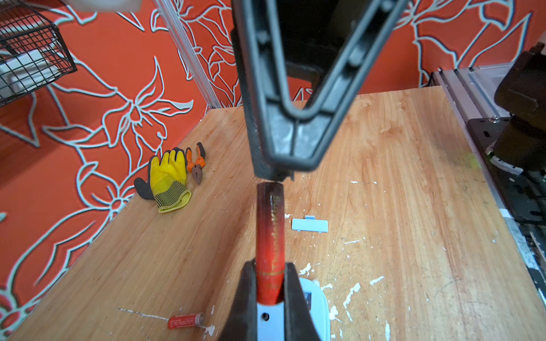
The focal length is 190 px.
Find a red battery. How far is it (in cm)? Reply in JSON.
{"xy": [194, 320], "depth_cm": 25.2}
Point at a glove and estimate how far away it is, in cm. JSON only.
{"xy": [171, 193], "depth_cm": 43.4}
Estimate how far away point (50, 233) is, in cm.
38.8
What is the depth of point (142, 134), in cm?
55.5
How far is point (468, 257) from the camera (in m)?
0.228
